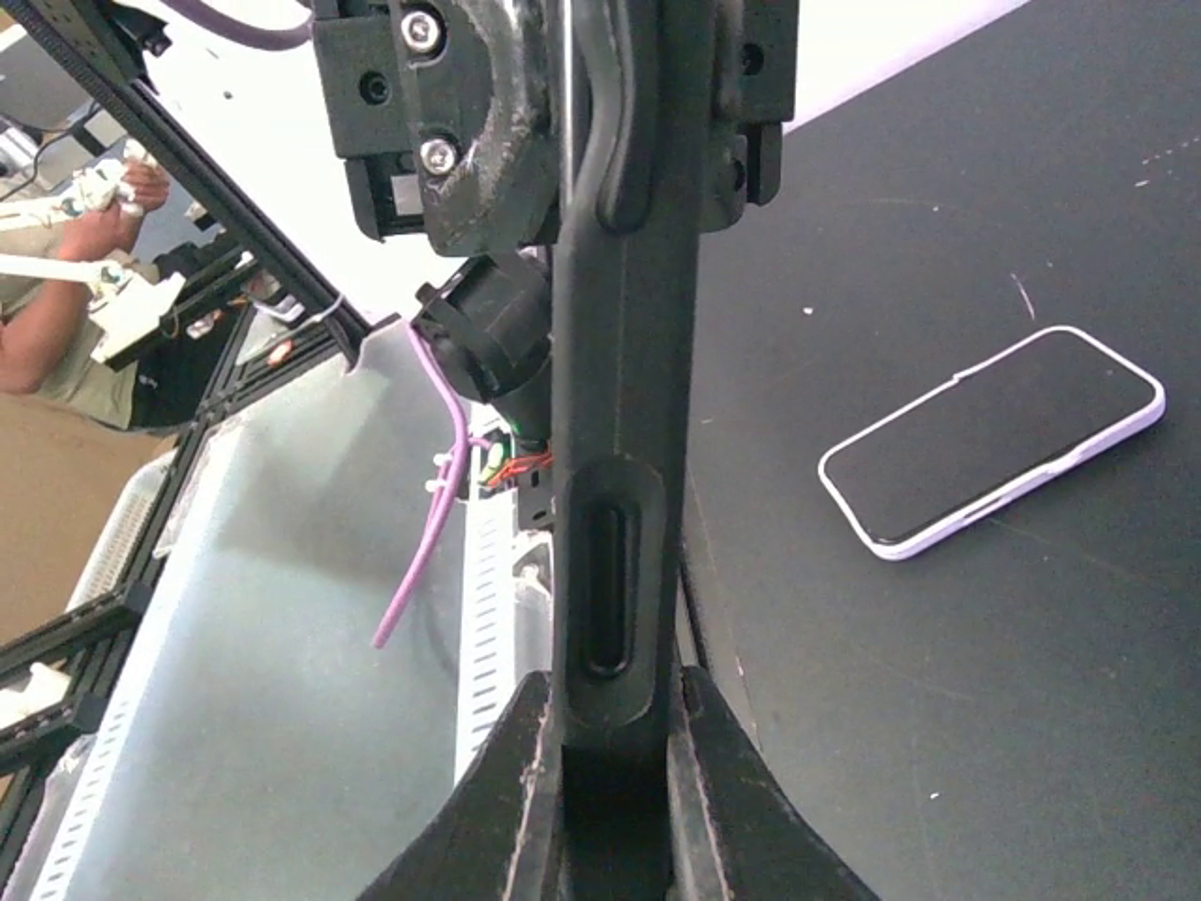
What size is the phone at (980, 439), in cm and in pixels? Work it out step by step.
True size ~ 15.2 cm
Edge pixels: (844, 515), (1125, 360)
Size in the image = sqrt((1125 - 844)**2 + (515 - 360)**2) = 321 px
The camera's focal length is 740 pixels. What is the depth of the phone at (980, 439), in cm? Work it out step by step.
Depth = focal length * true size / size in the image = 740 * 15.2 / 321 = 35.0 cm
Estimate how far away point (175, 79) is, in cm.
40.1
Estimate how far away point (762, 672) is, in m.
0.357
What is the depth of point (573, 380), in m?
0.066
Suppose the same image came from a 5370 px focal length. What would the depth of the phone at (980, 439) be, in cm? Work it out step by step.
Depth = focal length * true size / size in the image = 5370 * 15.2 / 321 = 254.3 cm
